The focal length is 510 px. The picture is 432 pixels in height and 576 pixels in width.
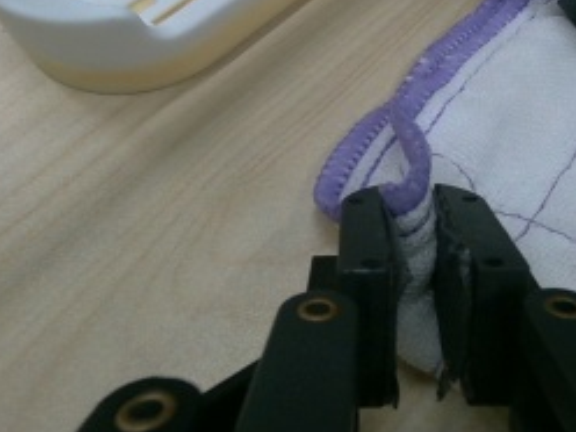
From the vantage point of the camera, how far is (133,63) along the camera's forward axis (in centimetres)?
13.1

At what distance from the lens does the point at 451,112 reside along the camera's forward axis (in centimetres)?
10.8

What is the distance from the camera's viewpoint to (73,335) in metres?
0.115

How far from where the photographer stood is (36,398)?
11.0 centimetres

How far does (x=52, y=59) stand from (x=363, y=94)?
0.256ft

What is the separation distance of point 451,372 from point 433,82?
67 millimetres

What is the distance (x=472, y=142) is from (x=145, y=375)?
83 mm

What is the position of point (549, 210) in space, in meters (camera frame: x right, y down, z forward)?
(0.051, -0.001, 0.092)

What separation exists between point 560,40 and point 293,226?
8.2cm

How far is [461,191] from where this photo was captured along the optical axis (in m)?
0.089

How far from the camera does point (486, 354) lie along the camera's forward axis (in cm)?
7.0

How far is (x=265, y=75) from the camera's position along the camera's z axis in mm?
140

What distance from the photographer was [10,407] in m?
0.110

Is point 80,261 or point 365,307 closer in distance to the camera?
point 365,307

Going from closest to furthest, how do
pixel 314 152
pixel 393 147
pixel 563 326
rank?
pixel 563 326, pixel 393 147, pixel 314 152

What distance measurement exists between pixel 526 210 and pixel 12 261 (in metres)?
0.112

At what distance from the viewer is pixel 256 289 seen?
0.115m

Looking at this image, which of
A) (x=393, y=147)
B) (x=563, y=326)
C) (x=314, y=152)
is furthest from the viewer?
(x=314, y=152)

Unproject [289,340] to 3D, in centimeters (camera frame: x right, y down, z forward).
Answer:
(0.0, 1.5, 6.2)

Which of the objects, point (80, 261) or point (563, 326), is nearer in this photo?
point (563, 326)

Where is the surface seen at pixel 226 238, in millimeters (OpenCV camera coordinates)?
(-14, 5, 120)

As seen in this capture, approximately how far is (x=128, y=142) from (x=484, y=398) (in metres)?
0.103

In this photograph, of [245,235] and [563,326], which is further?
[245,235]
